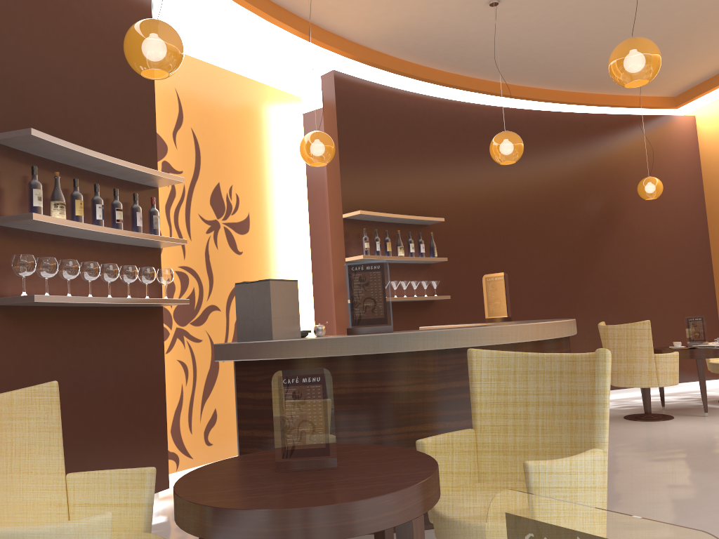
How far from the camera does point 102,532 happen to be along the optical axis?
5.59 feet

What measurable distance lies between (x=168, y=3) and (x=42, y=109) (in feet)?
6.36

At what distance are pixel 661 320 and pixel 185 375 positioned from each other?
20.7 ft

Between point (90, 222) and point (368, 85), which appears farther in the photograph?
point (368, 85)

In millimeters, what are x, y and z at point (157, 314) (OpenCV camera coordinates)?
(-1432, 321, 4418)

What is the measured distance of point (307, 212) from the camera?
7051 millimetres

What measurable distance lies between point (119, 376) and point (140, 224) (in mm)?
1006

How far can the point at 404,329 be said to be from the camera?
6.74 meters

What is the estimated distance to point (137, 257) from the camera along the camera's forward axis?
4.30 metres

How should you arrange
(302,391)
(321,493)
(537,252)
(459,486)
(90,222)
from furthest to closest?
(537,252) → (90,222) → (459,486) → (302,391) → (321,493)

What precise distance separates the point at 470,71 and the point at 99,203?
487cm

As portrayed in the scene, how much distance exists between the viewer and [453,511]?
223cm

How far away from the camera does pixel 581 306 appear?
8.05 m

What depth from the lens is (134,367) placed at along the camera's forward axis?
418cm

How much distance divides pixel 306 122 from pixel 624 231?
4465mm

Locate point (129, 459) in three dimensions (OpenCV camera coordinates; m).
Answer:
(-1.50, 1.24, 4.07)

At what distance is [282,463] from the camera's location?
83.1 inches

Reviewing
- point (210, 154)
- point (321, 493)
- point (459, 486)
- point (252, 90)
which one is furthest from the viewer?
point (252, 90)

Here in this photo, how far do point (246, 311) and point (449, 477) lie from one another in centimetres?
154

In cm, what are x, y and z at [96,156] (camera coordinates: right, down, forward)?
(-156, -67, 370)

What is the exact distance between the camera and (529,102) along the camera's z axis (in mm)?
8055

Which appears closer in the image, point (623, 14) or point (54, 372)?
point (54, 372)

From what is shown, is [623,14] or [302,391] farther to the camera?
[623,14]
